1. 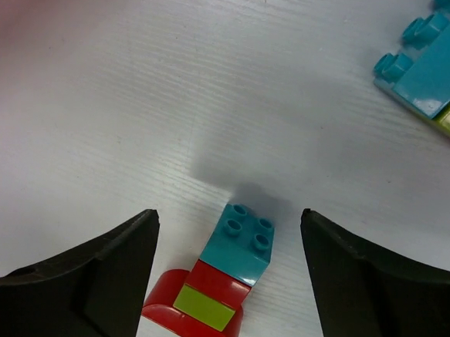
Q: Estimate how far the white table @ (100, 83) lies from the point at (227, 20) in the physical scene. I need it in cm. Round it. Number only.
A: 8
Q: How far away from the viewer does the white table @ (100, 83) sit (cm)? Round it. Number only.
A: 16
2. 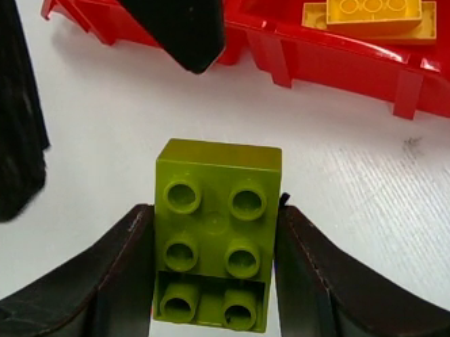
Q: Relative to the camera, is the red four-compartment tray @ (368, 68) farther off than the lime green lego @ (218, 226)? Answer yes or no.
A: Yes.
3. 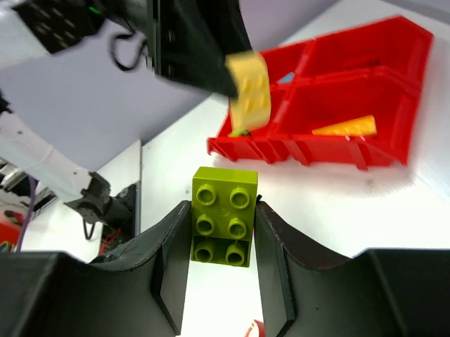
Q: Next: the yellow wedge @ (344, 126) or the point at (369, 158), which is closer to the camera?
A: point at (369, 158)
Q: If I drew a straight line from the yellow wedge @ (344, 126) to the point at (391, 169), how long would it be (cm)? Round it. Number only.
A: 10
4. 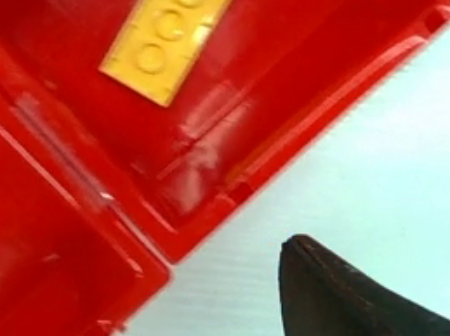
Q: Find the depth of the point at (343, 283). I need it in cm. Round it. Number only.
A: 11
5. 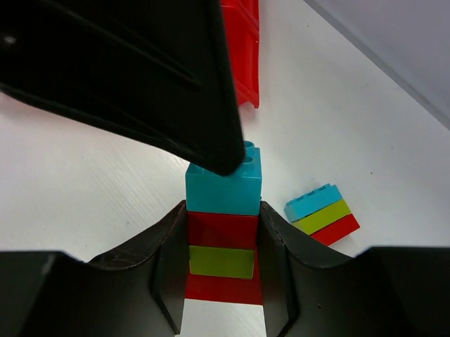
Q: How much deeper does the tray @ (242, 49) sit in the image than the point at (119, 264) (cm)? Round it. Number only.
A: 31
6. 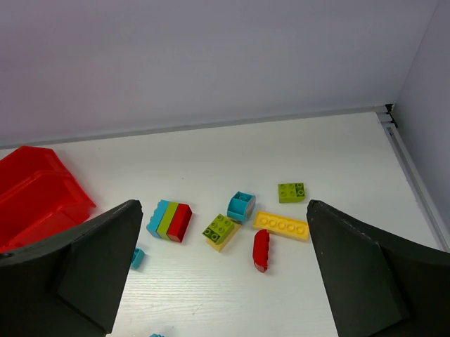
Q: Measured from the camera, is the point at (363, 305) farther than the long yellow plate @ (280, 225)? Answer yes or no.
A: No.
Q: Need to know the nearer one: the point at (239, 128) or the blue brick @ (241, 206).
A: blue brick @ (241, 206)
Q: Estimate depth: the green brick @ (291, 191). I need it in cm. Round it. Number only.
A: 50
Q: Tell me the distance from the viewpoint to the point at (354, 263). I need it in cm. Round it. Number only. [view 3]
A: 4
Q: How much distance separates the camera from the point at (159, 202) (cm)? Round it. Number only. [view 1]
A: 18
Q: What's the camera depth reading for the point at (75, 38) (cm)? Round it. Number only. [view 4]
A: 28
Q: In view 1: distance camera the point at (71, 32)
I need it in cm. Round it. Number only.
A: 16
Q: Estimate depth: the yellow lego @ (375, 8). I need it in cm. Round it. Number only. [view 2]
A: 37
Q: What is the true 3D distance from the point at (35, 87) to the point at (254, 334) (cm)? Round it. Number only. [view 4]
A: 18
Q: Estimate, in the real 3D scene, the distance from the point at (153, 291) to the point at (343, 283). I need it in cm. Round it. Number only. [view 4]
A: 13
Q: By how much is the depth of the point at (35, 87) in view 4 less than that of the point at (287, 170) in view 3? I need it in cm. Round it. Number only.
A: 27
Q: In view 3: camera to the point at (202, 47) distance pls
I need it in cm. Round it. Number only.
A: 22
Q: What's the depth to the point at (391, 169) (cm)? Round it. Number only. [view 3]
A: 38
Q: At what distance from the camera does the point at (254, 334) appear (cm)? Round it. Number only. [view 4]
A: 33
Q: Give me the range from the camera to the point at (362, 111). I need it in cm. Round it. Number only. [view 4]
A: 32
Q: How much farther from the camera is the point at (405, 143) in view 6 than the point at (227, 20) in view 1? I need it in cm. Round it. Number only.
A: 45
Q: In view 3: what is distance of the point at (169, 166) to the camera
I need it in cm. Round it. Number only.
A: 70
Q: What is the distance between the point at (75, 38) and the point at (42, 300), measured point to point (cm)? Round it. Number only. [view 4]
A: 11
